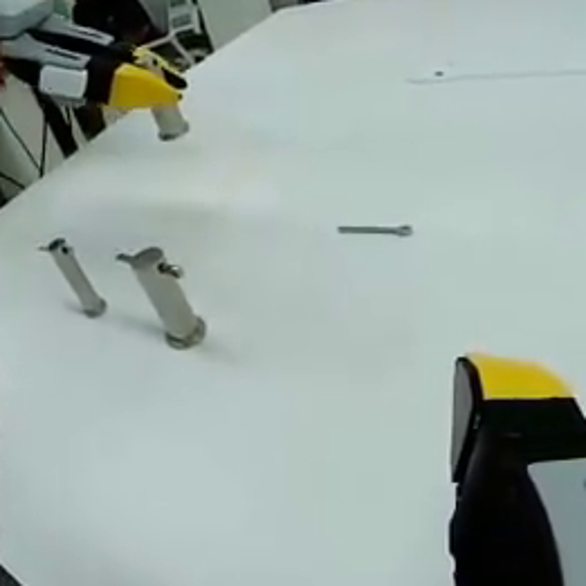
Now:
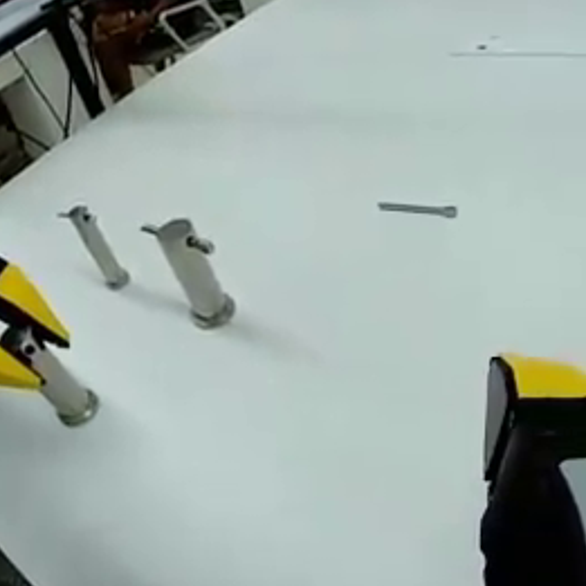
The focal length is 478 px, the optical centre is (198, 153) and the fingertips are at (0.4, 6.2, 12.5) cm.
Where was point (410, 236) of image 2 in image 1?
[370, 256]
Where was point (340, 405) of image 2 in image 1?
[307, 414]
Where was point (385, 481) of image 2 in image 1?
[353, 485]
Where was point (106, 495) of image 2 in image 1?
[89, 508]
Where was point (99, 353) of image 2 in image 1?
[78, 379]
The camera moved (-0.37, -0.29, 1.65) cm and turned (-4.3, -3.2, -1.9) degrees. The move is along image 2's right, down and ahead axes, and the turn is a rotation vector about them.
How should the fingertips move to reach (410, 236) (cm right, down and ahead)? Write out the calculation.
Match in image 1: (370, 256)
Lens distortion: too large to triangulate
Depth: about 26.5 cm
Right of the camera: about 12.7 cm
Down from the camera: about 5.0 cm
From the fingertips = (right, down, depth) - fingertips = (12.7, 5.0, 26.5) - (0.4, 6.2, 12.5) = (12.3, -1.2, 14.0) cm
Between the fingers? no
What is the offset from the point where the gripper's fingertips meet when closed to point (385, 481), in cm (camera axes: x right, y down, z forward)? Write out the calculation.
Match in image 1: (353, 485)
Lens distortion: too large to triangulate
Depth: about 14.5 cm
Right of the camera: about 7.4 cm
Down from the camera: about 13.0 cm
From the fingertips = (right, down, depth) - fingertips = (7.4, 13.0, 14.5) - (0.4, 6.2, 12.5) = (7.0, 6.8, 2.0) cm
Between the fingers? no
